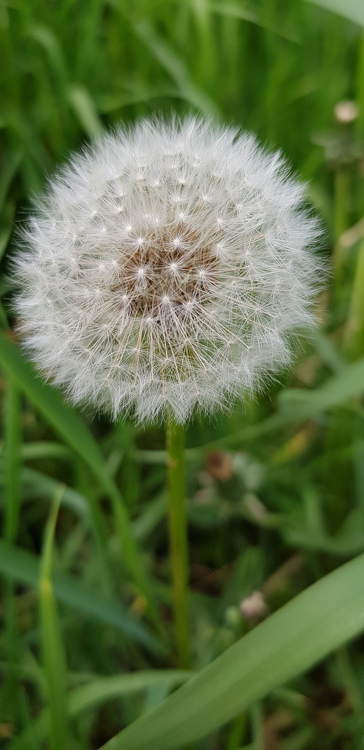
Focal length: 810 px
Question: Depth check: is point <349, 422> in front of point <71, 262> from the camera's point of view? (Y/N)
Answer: N

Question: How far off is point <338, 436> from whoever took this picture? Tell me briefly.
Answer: Approximately 7.0 inches.

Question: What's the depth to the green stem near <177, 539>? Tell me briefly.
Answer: Close to 5.5 inches.

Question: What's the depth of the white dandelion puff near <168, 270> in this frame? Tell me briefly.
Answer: Estimated at 4.9 inches.

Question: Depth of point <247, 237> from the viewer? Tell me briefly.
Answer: 5.0 inches, roughly.

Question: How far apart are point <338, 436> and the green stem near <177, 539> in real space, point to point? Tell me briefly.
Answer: I'd say 2.1 inches.

